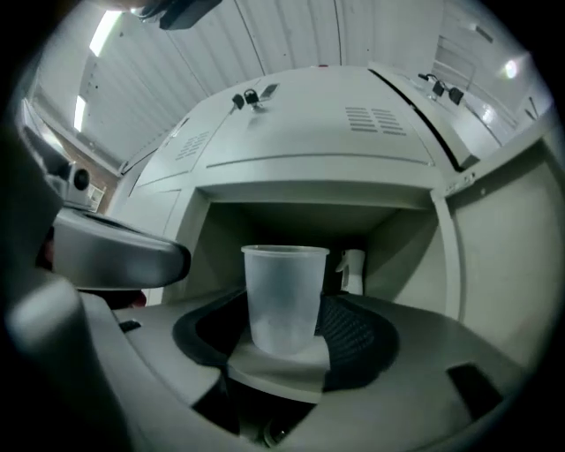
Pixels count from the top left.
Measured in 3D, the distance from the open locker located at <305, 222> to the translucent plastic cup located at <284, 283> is 20.5cm.
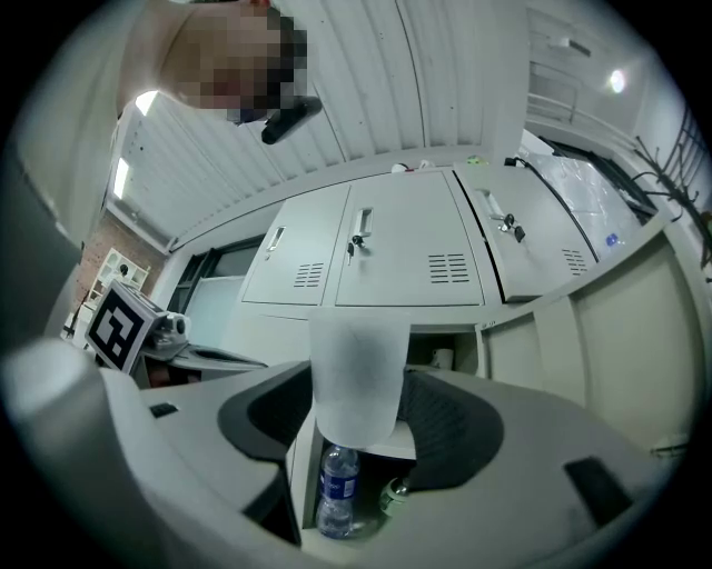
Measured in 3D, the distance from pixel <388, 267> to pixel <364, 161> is 139.3cm.
